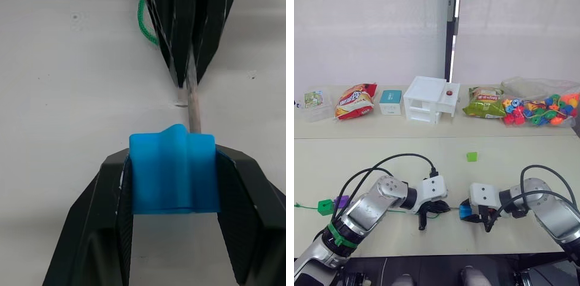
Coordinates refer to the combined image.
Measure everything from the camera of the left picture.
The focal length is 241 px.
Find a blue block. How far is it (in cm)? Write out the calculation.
Location: (174, 172)
Endpoints: (171, 125), (176, 213)
Size in the image = √((176 - 171)² + (213 - 125)²) = 88 px
Physical size ≈ 3.0 cm
Depth = focal length × physical size / size in the image = 241 × 3.0 / 88 = 8.2 cm
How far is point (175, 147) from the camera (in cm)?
8.2
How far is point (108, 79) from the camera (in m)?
0.116
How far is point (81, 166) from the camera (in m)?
0.104
